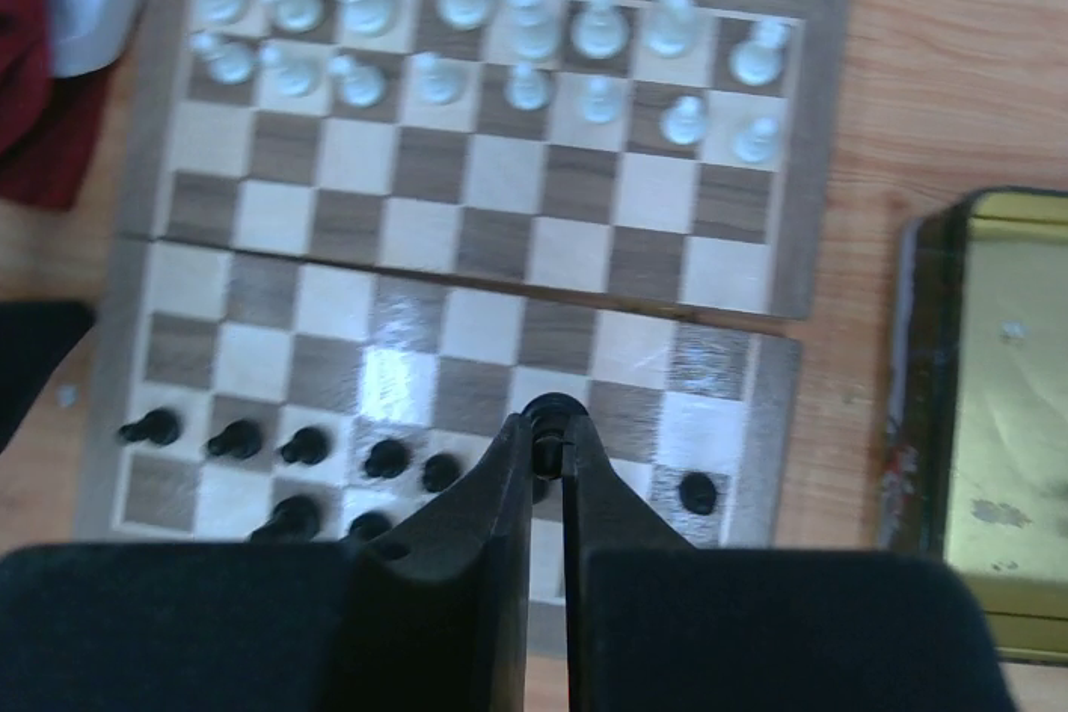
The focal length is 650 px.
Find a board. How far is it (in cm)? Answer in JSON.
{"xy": [281, 341], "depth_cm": 26.5}
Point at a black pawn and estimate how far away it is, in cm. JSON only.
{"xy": [156, 429], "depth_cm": 25.9}
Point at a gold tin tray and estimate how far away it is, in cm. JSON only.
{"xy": [1058, 338], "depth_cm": 27.7}
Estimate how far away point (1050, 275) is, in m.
0.28
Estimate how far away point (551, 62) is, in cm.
26.0
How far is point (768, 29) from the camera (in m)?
0.26
